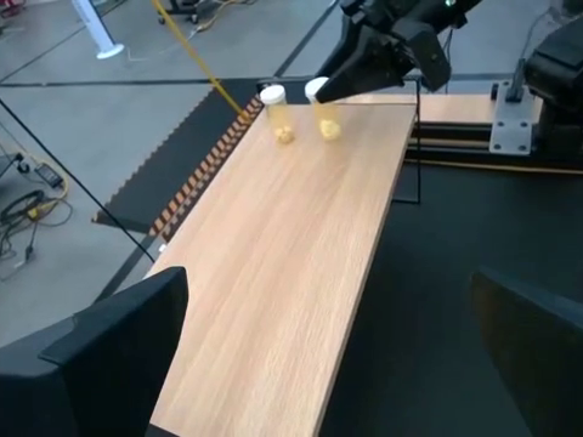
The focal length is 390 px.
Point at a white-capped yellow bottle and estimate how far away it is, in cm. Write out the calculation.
Pixel: (273, 92)
Edges: (270, 85), (283, 143)
Size in the image = √((283 - 270)² + (143 - 85)²) = 59 px
Physical size ≈ 6.6 cm
Depth = focal length · physical size / size in the image = 390 · 6.6 / 59 = 43.6 cm
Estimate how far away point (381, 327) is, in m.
0.434
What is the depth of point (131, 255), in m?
1.915
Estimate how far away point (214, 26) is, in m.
3.881
